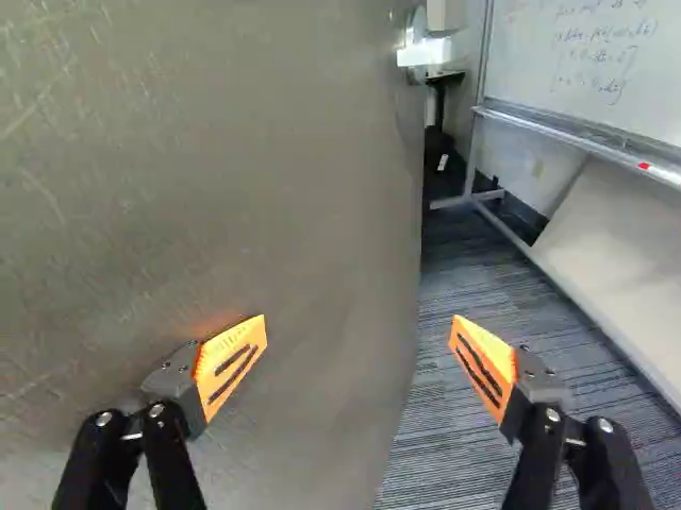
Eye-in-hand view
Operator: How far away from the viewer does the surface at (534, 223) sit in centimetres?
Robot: 156.7
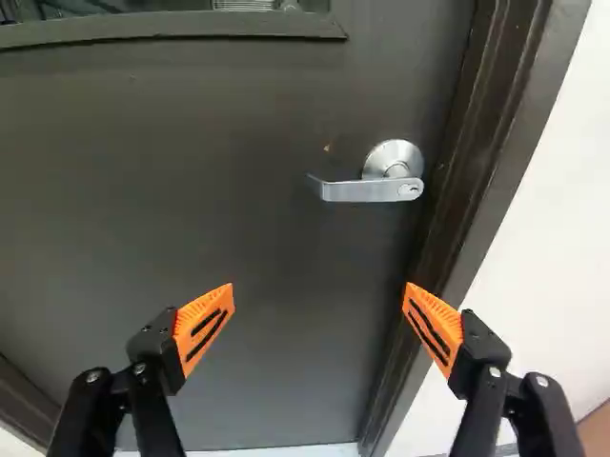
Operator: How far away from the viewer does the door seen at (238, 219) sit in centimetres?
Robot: 34.5
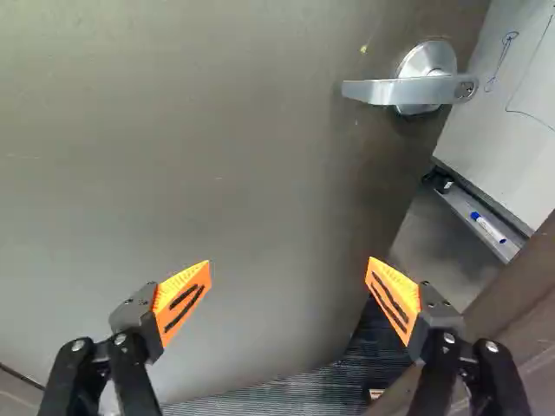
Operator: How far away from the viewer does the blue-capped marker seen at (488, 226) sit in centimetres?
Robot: 54.4
